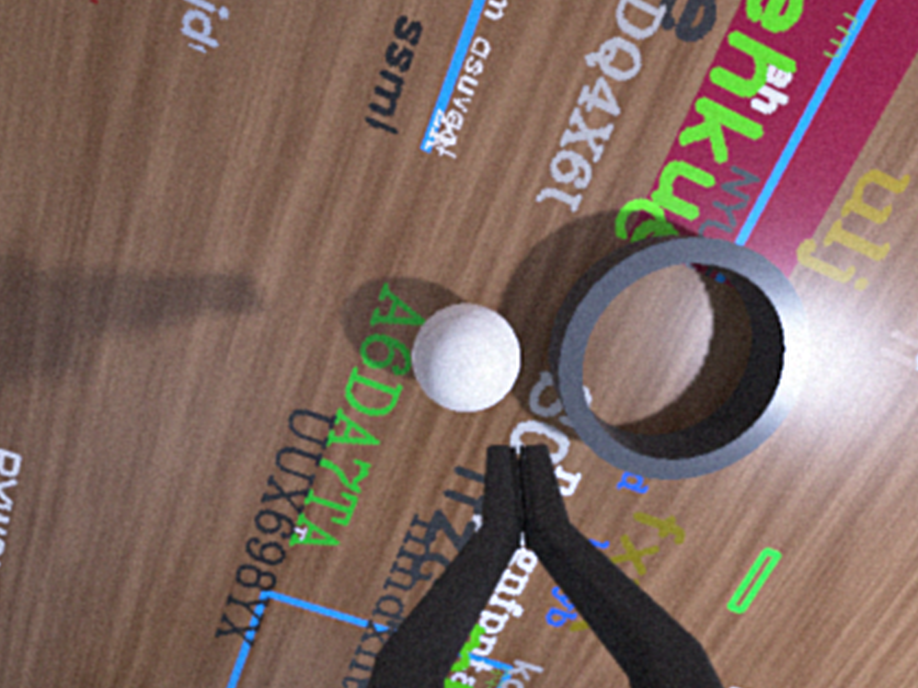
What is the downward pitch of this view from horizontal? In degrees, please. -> ~76°.
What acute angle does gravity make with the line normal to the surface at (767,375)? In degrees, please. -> ~90°.
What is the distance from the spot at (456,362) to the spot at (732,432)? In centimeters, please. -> ~11.6 centimeters.
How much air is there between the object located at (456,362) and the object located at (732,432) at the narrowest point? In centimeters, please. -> ~1.4 centimeters.
